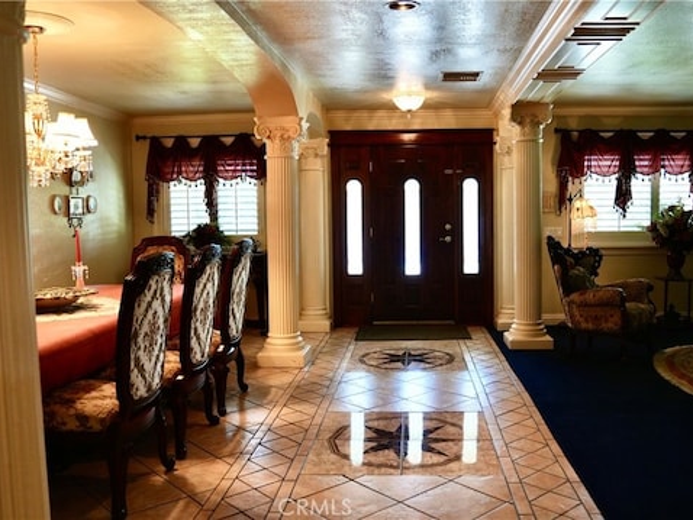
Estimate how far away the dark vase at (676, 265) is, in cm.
702.0
